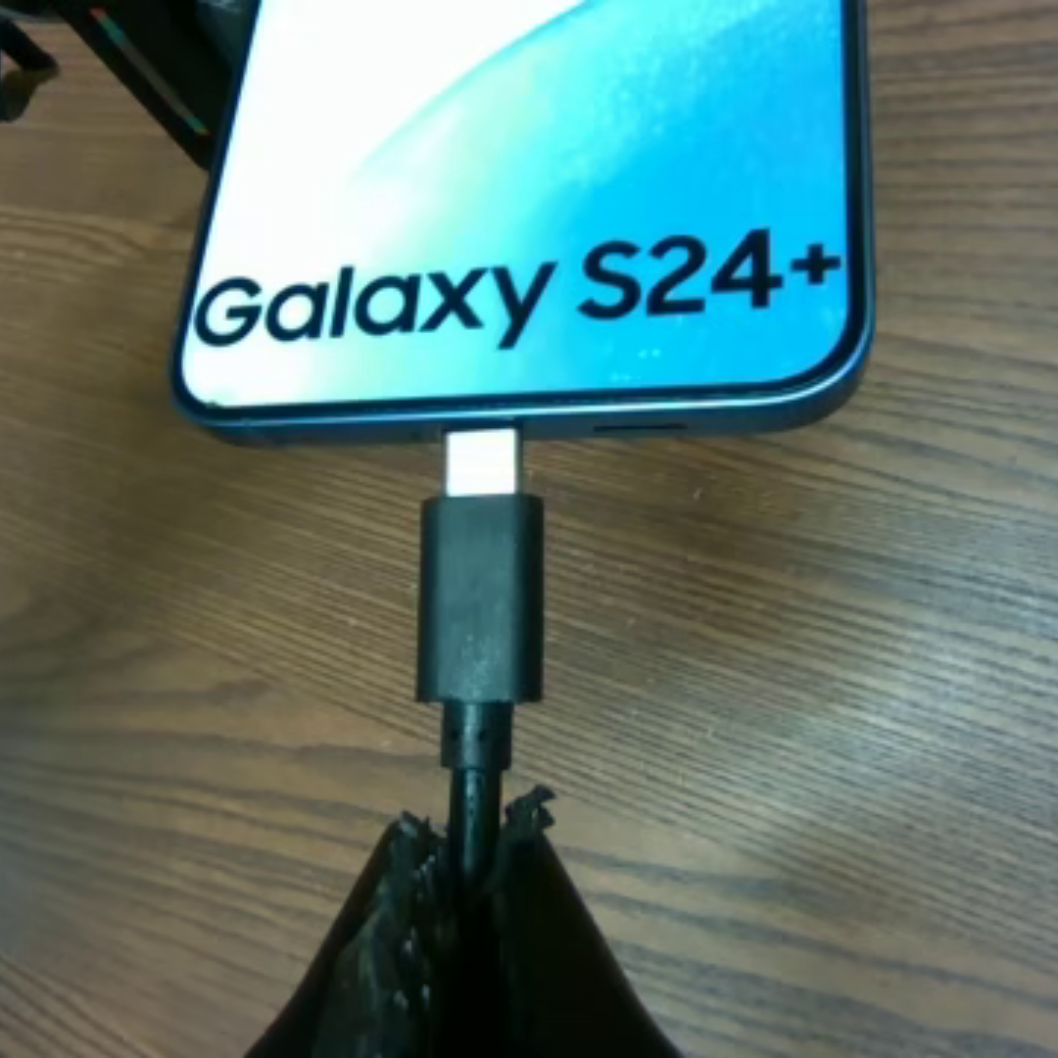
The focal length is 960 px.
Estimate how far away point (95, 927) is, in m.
0.324
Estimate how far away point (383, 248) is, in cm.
10.0
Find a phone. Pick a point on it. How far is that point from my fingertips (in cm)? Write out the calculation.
Where the fingertips would meet: at (488, 876), depth ≈ 9.5 cm
Phone: at (536, 218), depth ≈ 9.6 cm
Ahead = object depth - fingertip depth = 9.6 - 9.5 = 0.1 cm
Right of the fingertips ≈ 0.5 cm
Down from the fingertips ≈ -6.6 cm
Total distance = √(ahead² + right² + down²) = √(0.1² + 0.5² + (-6.6)²) = 6.6 cm
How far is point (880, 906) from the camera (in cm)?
23.9
